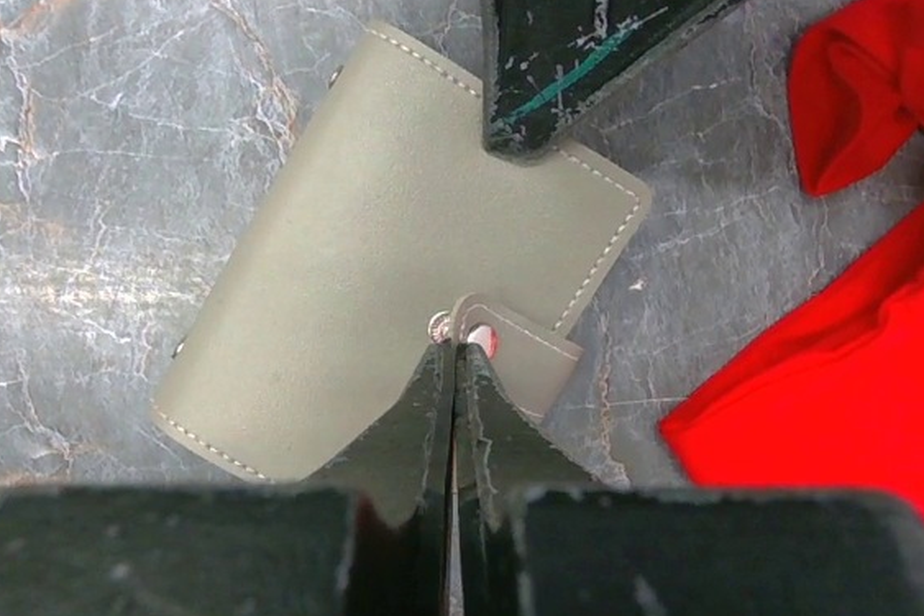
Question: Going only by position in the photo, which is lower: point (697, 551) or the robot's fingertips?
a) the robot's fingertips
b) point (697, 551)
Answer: b

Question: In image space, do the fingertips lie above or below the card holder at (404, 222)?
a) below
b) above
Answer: a

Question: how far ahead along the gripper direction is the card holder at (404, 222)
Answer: 2.4 cm

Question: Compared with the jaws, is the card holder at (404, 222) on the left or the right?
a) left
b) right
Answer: a

